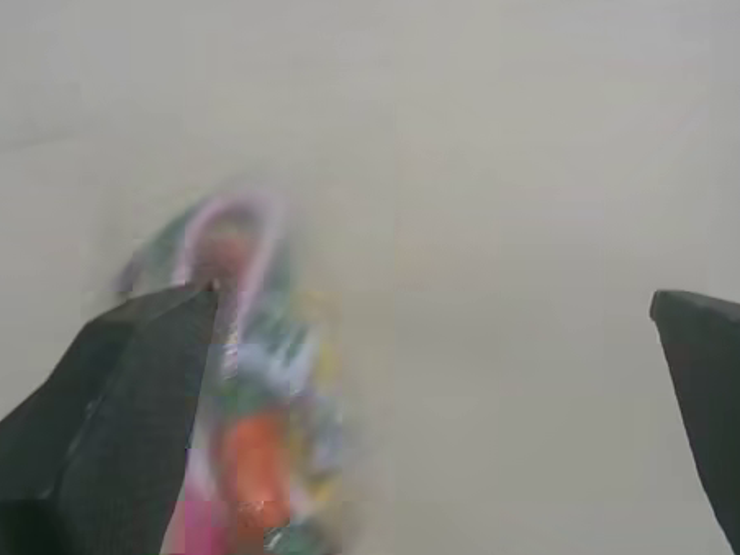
> From where this photo was taken, how far away is the spot at pixel (179, 411)?
1) 87 millimetres 2) 175 millimetres
1)
> The spot at pixel (156, 536) and the spot at pixel (110, 320): distance?
26 millimetres
> Please give distance of the spot at pixel (179, 411) from the spot at pixel (175, 306).
14 millimetres
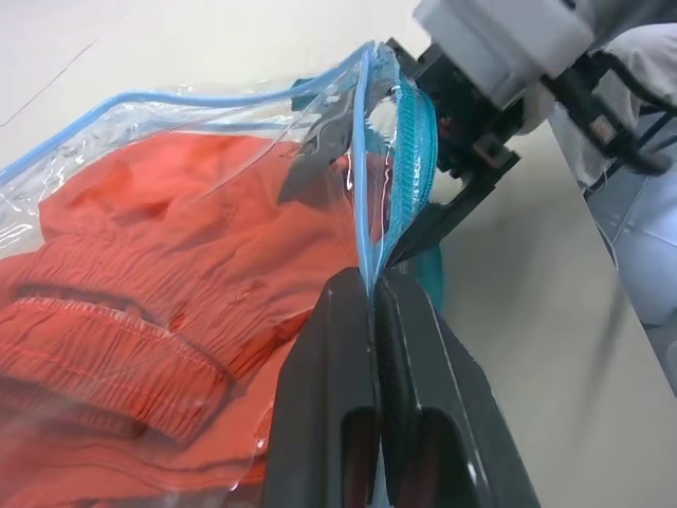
> From where this photo was taken, how far away is the spot at pixel (609, 297)?
1) 209 millimetres 2) 447 millimetres
1)
> The spot at pixel (609, 297) and the spot at pixel (417, 100): distance?
1) 159 millimetres 2) 51 millimetres 3) 90 millimetres
1)
> Please give distance of the spot at pixel (144, 275) from the spot at pixel (344, 322).
1) 103 millimetres 2) 72 millimetres
1)
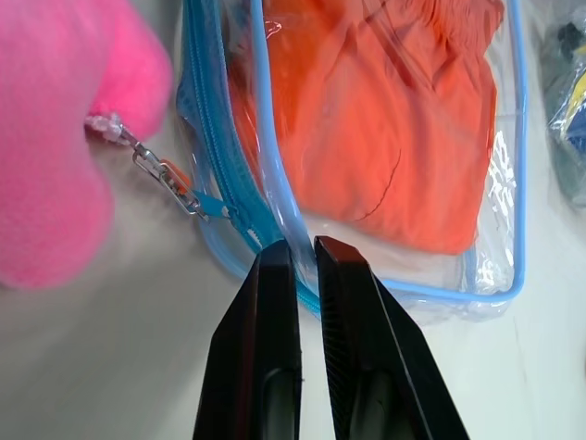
> From where this photo was taken, how far away is the spot at pixel (531, 373)?
1) 145 millimetres 2) 42 millimetres 3) 78 millimetres 4) 270 millimetres
4)
> The spot at pixel (248, 206) and the spot at pixel (462, 81): distance?
1) 158 millimetres 2) 110 millimetres
1)
> Please give distance of the spot at pixel (531, 373) from the spot at pixel (135, 318).
1) 107 millimetres 2) 176 millimetres 3) 290 millimetres 4) 65 millimetres
3)
